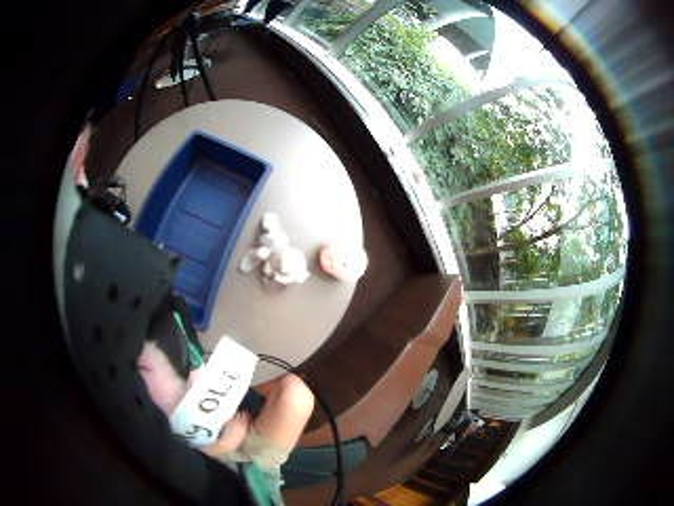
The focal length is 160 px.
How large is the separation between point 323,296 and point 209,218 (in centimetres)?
37.5

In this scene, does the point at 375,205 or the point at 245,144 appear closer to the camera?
the point at 245,144

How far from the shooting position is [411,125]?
1086 millimetres

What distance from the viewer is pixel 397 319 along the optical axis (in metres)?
0.944

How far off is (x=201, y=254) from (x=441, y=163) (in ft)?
5.186

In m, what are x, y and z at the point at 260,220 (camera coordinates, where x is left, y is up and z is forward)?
(0.217, 0.063, 0.391)

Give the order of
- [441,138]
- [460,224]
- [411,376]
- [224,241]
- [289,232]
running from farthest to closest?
1. [460,224]
2. [441,138]
3. [411,376]
4. [289,232]
5. [224,241]

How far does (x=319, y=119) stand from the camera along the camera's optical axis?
1158 mm

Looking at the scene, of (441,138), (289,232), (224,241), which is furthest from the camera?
(441,138)

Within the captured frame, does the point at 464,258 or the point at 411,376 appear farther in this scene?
the point at 464,258

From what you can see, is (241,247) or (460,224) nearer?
(241,247)

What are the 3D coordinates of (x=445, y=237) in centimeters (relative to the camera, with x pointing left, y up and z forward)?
(-101.9, 6.7, 139.7)

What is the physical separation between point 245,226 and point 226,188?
0.114 metres

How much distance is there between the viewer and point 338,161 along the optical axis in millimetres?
556

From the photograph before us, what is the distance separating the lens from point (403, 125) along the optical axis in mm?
1135

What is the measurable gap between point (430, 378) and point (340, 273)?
236.4cm

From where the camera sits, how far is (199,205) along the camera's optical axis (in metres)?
0.300

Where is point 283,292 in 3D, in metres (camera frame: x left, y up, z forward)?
(0.157, -0.128, 0.399)

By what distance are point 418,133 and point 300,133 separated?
1.061m

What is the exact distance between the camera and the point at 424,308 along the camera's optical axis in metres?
0.900

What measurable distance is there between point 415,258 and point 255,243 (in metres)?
1.366

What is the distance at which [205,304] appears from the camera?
11.04 inches

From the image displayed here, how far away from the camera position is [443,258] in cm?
125.5
